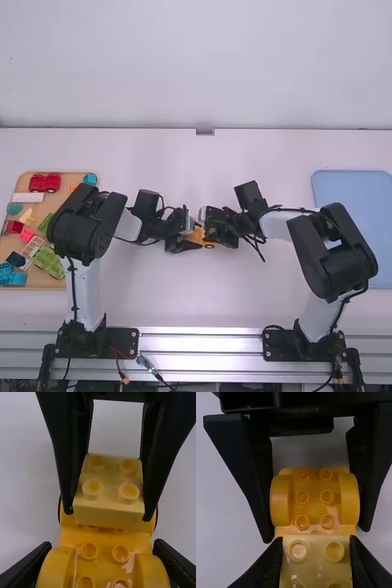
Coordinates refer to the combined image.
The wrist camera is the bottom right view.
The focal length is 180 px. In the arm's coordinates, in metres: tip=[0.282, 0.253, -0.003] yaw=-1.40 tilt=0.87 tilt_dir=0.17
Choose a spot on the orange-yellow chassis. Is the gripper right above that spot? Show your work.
Orange-yellow chassis: pixel (314, 492)
Spot straight below the gripper: (315, 546)
Offset right in the picture ≈ 0.000 m
Offset up in the picture ≈ 0.031 m
Picture right, in the arm's axes = (cos(yaw), sin(yaw)) = (cos(-1.40), sin(-1.40)) = (0.170, -0.985)
Picture up, in the arm's axes = (-sin(yaw), cos(yaw)) = (0.985, 0.170)
Move = offset right × picture right + offset up × picture up = 0.000 × (0.170, -0.985) + 0.031 × (0.985, 0.170) = (0.031, 0.005) m
Target = tip + move = (0.282, 0.253) + (0.031, 0.005) = (0.313, 0.258) m
Length of the move = √(0.031² + 0.005²) = 0.031 m
Lined up (within 0.02 m)? 0.031 ≥ 0.02, so no
